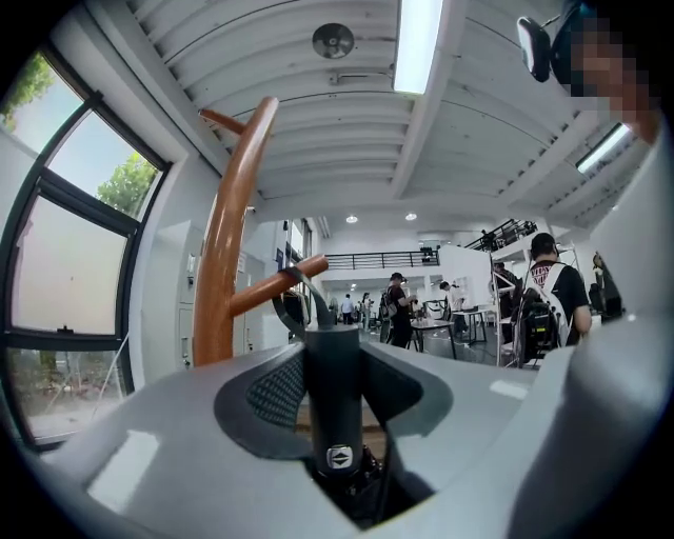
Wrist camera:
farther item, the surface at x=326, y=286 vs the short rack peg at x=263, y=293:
The surface at x=326, y=286
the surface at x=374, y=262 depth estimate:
5.92 meters
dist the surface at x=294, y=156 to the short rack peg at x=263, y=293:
1.84 meters
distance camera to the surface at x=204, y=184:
1.15 meters
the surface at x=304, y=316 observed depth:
3.39 meters
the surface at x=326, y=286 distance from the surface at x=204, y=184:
5.54 meters
